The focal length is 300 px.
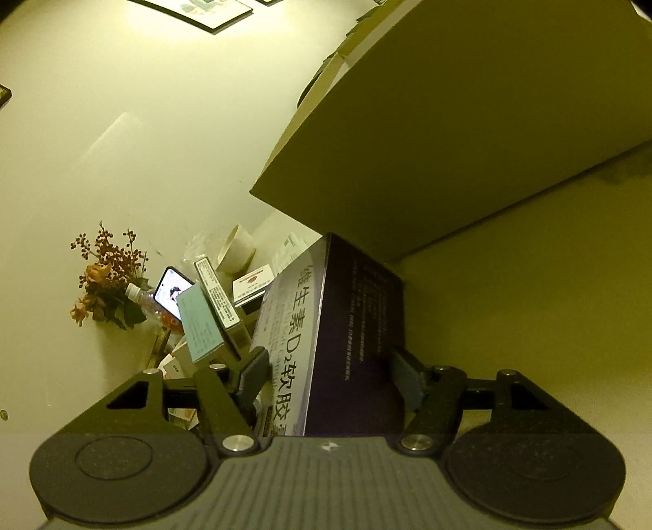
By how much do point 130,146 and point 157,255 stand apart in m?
0.41

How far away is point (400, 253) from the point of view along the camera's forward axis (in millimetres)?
217

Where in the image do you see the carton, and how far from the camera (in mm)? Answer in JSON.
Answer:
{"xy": [448, 143], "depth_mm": 126}

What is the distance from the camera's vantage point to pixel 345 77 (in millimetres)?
108

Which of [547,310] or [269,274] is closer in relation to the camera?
[547,310]

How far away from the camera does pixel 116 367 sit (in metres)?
0.65

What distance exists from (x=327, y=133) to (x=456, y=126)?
0.204 ft

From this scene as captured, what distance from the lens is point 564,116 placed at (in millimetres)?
90

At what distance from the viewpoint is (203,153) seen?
954 mm

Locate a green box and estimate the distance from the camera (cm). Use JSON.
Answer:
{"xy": [202, 326], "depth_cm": 31.2}

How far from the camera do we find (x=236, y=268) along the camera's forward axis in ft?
2.11

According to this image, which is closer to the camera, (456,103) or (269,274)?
(456,103)

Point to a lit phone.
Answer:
(173, 292)

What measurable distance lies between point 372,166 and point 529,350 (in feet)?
0.39

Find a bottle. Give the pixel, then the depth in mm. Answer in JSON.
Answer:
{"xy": [143, 302], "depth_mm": 536}

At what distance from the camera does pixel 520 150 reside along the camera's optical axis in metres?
0.12

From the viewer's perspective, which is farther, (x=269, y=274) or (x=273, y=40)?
(x=273, y=40)

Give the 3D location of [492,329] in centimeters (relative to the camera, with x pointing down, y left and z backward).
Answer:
(2.3, -8.2, -13.6)

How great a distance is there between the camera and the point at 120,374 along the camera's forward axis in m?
0.65

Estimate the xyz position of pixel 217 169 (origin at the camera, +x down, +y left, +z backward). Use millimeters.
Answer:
(-399, 392, -974)

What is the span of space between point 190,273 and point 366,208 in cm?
52.0
